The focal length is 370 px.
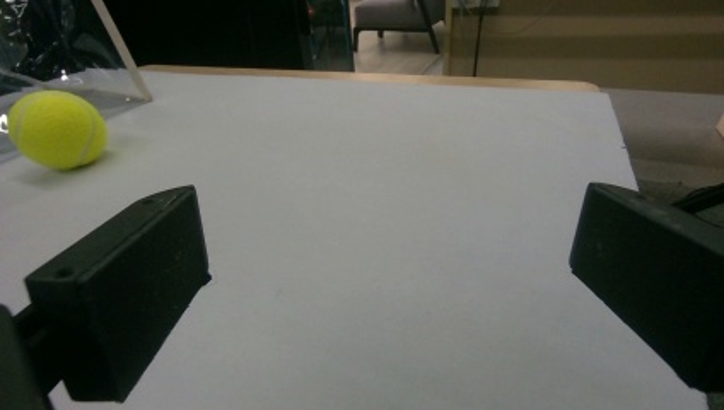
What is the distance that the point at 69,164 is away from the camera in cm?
31.9

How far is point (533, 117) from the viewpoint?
0.352 m

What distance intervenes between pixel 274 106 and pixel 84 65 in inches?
10.19

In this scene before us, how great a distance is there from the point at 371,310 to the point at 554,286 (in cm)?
9.5

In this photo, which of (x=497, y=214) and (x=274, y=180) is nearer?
(x=497, y=214)

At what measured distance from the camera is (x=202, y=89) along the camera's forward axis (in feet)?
1.631

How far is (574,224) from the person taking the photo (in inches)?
8.97

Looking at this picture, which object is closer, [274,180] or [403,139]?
[274,180]

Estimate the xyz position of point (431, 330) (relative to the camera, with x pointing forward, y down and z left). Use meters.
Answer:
(0.172, 0.058, -0.033)

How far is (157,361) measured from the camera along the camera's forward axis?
16.6 centimetres

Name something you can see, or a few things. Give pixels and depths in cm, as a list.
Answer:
- ball (57, 128): 29.9 cm

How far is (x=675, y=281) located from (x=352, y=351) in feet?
0.417

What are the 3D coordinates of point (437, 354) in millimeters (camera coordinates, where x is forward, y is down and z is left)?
(161, 65, -34)

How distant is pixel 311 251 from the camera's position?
21.9 cm

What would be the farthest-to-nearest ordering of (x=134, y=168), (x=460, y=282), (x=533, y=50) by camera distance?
(x=533, y=50), (x=134, y=168), (x=460, y=282)

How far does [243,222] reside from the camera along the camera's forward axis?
0.248 meters

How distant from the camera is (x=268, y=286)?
200mm

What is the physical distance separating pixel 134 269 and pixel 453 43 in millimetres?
1603
